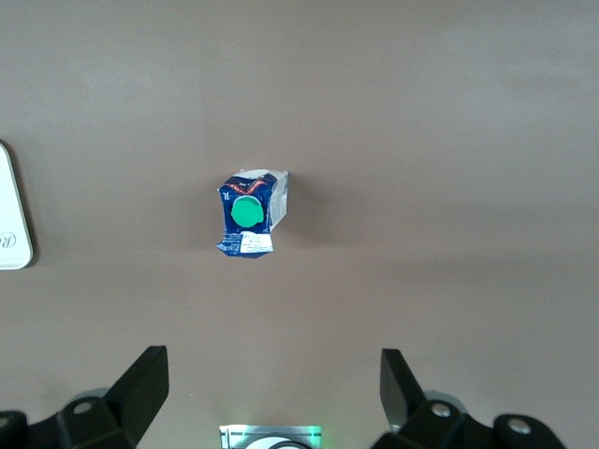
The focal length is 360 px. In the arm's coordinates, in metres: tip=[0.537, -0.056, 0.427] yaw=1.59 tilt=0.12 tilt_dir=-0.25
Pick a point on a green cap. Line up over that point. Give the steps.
Green cap: pixel (248, 214)
Where the gripper would land: (300, 202)
Gap right in the image ~ -0.051 m
Gap up in the image ~ 0.020 m (measured in the arm's xy plane; from this camera angle, the point appears below the landing spot)
Image right, in the arm's axes = (cos(yaw), sin(yaw)) = (cos(1.59), sin(1.59)) = (-0.019, 1.000)
Image up, in the arm's axes = (-sin(yaw), cos(yaw)) = (-1.000, -0.019)
Move = gap right * image right + gap up * image up = -0.051 * (-0.019, 1.000) + 0.020 * (-1.000, -0.019) = (-0.019, -0.051) m
New position = tip + move = (0.537, -0.056) + (-0.019, -0.051) = (0.518, -0.107) m
Distance to move = sqrt((-0.019)**2 + (-0.051)**2) = 0.054 m
Lined up already (within 0.02 m)? 0.054 >= 0.02, so no
